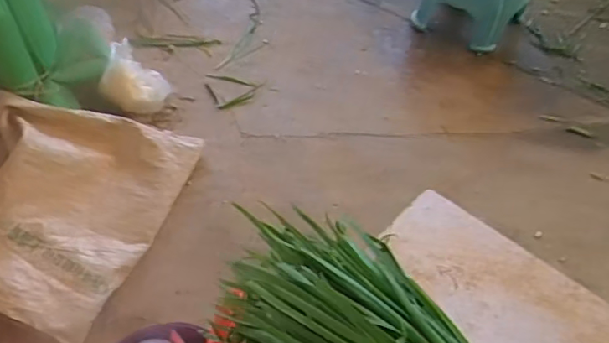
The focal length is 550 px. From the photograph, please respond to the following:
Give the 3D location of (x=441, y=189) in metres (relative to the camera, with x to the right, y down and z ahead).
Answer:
(0.273, 0.036, 1.137)

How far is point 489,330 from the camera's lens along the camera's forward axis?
63.2cm

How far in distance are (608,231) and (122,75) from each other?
1.00m

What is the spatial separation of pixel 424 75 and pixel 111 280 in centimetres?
86.6

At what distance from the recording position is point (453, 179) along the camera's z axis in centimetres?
115.2

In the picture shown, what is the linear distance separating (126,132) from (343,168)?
45.4cm

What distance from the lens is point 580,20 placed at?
1.44 m

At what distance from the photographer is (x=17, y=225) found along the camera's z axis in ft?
3.16

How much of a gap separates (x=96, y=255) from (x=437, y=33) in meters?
0.99

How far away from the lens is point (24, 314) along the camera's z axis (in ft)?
2.92

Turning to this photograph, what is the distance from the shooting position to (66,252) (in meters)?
0.97

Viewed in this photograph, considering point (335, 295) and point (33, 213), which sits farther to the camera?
point (33, 213)

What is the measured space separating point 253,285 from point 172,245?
540 millimetres

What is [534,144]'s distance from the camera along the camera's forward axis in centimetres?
122.0

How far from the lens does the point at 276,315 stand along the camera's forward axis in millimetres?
571

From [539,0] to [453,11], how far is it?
0.868 ft

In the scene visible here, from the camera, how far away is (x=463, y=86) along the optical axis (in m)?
1.34

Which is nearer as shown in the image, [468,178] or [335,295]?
[335,295]

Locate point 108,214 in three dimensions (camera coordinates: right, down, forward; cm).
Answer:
(-38.5, 8.4, 105.2)

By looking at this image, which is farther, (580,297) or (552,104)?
(552,104)

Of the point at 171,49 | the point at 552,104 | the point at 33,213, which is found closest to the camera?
the point at 33,213

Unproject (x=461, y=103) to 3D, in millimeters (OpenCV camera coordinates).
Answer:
(355, -153, 1297)

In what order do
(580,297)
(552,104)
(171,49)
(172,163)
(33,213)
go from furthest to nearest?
(171,49)
(552,104)
(172,163)
(33,213)
(580,297)
